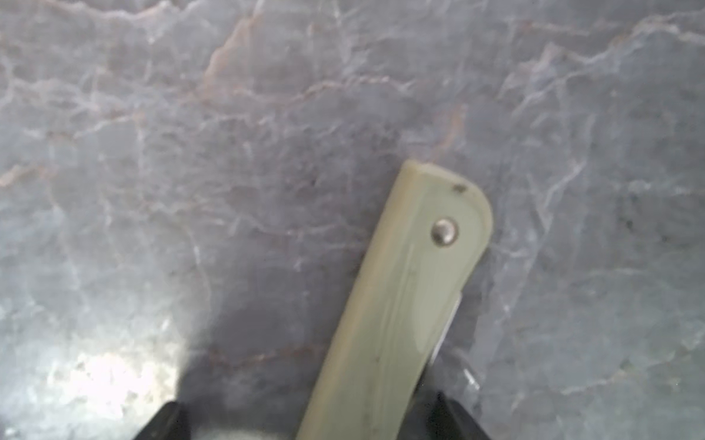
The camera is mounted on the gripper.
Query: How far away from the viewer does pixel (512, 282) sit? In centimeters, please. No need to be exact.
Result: 9 cm
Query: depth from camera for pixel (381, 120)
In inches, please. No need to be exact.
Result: 3 in
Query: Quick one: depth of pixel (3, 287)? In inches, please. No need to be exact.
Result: 3 in
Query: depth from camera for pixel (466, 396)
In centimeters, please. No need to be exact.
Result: 10 cm
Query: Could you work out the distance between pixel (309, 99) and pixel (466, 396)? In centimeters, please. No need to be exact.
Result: 7 cm
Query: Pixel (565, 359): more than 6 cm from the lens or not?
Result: yes
